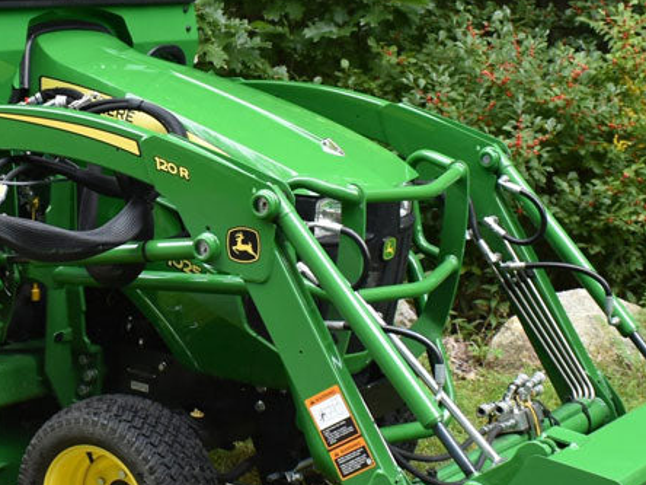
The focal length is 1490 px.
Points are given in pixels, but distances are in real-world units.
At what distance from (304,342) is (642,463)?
0.78 meters

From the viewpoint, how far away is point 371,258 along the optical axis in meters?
3.88

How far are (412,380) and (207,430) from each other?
2.79 feet

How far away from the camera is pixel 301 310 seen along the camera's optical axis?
11.3 ft

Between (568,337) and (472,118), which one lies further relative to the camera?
(472,118)

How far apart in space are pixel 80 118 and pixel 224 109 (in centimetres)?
51

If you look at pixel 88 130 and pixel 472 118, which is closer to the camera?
pixel 88 130

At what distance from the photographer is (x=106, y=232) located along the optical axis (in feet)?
11.9

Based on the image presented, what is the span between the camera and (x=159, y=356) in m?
4.15

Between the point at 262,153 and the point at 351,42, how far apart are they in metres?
3.57

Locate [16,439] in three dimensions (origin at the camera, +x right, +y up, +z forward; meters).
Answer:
(-0.88, -0.57, 4.29)

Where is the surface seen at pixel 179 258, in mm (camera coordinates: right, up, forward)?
(-348, -39, 3606)

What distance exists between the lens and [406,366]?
346 centimetres

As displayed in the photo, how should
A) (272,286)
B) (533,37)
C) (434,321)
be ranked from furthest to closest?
1. (533,37)
2. (434,321)
3. (272,286)

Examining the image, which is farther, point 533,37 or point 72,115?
point 533,37

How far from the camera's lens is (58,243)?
3629mm

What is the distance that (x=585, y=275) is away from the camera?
4.30 meters

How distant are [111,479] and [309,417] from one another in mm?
688

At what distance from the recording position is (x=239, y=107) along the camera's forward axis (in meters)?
4.10

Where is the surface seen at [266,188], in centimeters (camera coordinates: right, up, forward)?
(-13, 12, 343)

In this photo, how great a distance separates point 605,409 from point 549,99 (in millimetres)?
2664

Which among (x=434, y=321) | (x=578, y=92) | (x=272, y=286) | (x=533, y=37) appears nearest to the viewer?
(x=272, y=286)

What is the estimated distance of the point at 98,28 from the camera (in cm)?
440
